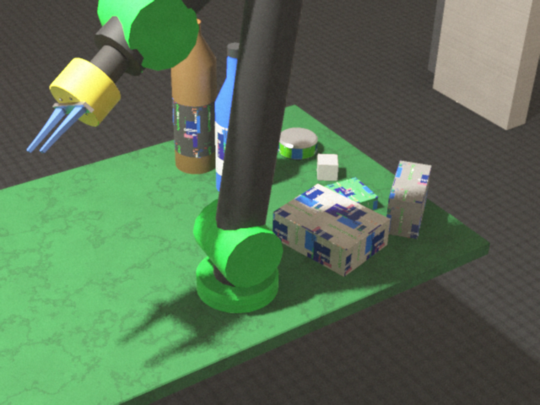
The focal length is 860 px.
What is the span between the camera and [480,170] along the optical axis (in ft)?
10.497

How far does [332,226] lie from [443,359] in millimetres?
1005

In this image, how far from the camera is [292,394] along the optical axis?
225.0 cm

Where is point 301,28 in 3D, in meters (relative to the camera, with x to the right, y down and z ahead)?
(0.157, -0.863, 4.276)

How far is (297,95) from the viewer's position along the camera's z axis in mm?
3667

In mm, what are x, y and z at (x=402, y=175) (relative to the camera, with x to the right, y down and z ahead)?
(249, -52, 1626)

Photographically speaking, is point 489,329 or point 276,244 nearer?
point 276,244

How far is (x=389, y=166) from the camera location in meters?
3.205

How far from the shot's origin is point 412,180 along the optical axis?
5.290 feet

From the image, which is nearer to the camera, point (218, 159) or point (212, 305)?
point (212, 305)

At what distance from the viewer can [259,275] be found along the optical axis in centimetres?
139.2

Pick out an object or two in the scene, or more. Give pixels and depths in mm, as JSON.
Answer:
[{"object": "can", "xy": [298, 143], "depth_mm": 1802}, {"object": "box", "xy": [331, 229], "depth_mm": 1511}]

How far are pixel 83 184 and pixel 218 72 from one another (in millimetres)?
2186

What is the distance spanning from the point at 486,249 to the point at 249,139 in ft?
1.853

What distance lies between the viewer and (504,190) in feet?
10.132

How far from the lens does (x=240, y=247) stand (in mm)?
1339

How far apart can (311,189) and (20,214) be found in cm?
55.0

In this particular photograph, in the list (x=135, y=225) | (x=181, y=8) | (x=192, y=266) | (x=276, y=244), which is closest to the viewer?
(x=181, y=8)
